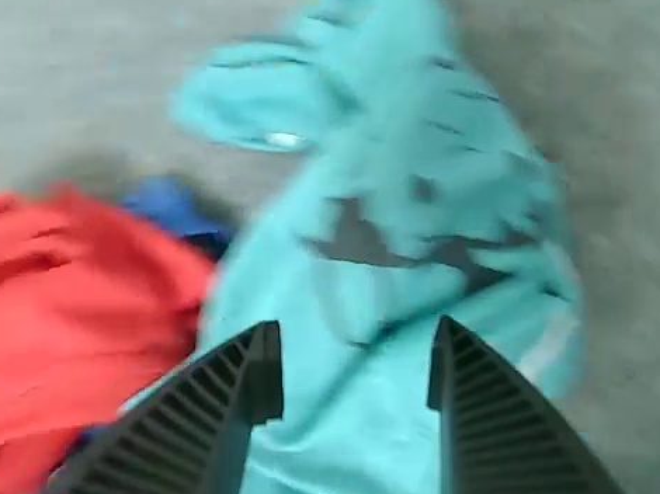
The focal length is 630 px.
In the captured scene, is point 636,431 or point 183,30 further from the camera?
point 183,30

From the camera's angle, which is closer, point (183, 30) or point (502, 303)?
point (502, 303)

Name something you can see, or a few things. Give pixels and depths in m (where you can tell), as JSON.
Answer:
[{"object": "teal shirt", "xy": [417, 174]}, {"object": "blue shirt", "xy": [172, 207], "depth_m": 0.299}]

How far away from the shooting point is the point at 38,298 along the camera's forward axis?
0.242 m

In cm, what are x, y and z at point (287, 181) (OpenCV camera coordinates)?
(-2.1, -3.1, 30.4)

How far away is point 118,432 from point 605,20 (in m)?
0.266

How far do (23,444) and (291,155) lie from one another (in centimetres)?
16.8

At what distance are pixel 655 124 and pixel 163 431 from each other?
0.811 feet

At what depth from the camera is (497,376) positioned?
11.0cm

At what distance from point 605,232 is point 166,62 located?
22.7 centimetres

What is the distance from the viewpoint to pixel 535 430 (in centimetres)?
9.7

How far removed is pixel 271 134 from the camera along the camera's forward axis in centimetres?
30.3

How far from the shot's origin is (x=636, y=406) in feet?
0.858

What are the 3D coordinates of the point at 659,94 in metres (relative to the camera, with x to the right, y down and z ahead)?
(0.137, -0.064, 0.267)

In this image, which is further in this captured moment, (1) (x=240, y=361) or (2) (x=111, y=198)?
(2) (x=111, y=198)

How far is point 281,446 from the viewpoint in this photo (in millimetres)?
251

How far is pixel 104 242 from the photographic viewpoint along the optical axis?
0.276 m

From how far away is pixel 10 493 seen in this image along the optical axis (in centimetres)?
24.9
